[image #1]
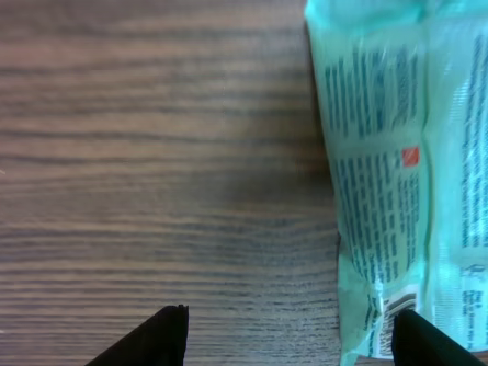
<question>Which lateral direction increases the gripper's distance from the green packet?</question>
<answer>left</answer>
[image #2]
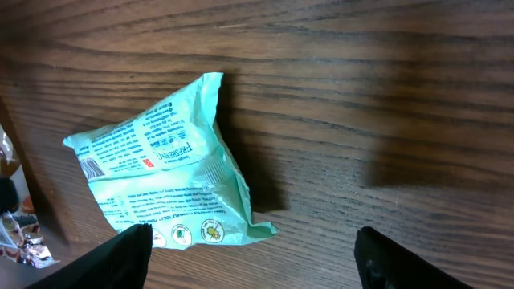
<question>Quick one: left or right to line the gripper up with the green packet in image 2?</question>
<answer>left</answer>
